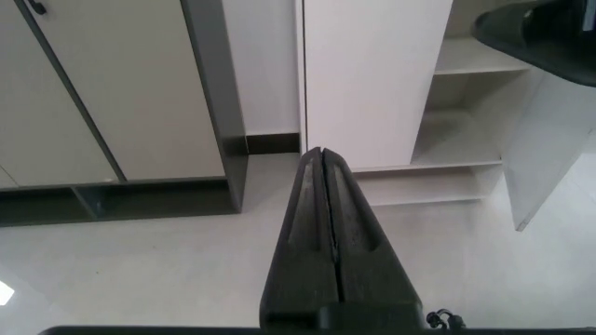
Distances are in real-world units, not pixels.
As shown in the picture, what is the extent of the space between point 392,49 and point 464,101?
459 mm

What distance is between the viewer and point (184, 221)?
0.816 m

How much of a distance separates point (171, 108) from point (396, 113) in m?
0.464

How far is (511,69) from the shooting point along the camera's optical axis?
636 mm

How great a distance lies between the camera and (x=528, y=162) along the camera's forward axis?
642mm

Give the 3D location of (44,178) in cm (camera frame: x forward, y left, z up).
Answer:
(71.0, 59.1, -1.6)

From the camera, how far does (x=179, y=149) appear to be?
67.9 cm

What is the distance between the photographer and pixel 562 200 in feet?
2.710

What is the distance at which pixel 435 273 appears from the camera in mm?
686

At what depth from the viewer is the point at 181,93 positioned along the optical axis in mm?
596

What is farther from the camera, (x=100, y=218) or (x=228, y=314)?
(x=100, y=218)

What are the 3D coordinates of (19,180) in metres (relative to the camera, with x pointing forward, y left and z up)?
(0.710, 0.650, -0.020)

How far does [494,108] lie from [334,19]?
504mm

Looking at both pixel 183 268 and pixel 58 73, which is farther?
pixel 183 268

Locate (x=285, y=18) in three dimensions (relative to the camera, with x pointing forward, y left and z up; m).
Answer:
(0.765, 0.028, 0.387)

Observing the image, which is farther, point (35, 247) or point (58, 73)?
point (35, 247)

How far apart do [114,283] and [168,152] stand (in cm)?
32.6

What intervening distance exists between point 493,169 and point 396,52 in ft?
1.463

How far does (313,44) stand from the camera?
547 millimetres

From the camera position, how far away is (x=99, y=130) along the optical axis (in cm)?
63.9

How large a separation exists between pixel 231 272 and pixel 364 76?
516 mm
